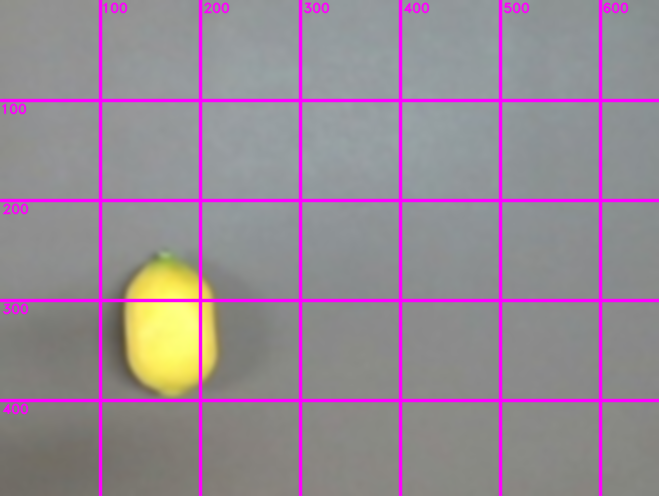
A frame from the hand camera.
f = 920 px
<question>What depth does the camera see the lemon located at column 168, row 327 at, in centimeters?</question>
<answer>54.6</answer>
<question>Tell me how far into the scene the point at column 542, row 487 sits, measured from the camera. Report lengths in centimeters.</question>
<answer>65.0</answer>
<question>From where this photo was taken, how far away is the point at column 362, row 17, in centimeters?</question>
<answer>61.6</answer>
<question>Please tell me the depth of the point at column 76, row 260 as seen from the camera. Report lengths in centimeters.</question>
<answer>59.7</answer>
